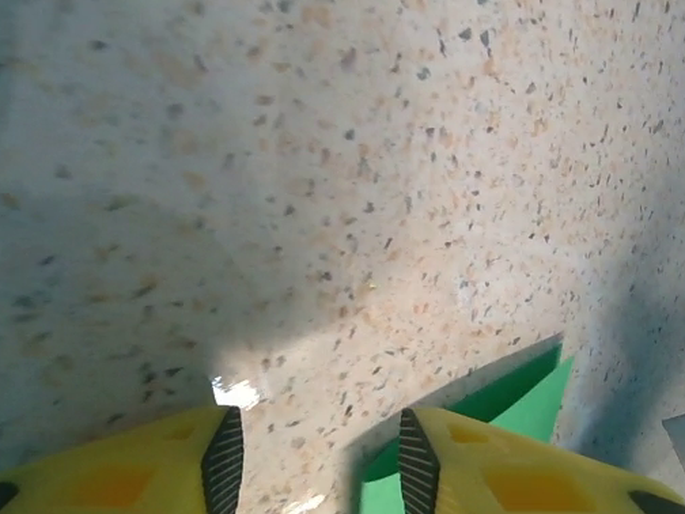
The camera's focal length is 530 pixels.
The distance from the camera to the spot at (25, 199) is 6.5cm.
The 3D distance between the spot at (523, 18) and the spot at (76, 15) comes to 9.7cm.
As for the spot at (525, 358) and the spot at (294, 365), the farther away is the spot at (525, 358).
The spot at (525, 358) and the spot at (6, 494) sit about 14.2cm from each other.
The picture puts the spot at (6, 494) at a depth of 5.9cm.
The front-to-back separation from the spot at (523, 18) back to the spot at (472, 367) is 2.8cm.
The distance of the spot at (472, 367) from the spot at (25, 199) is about 11.8cm.
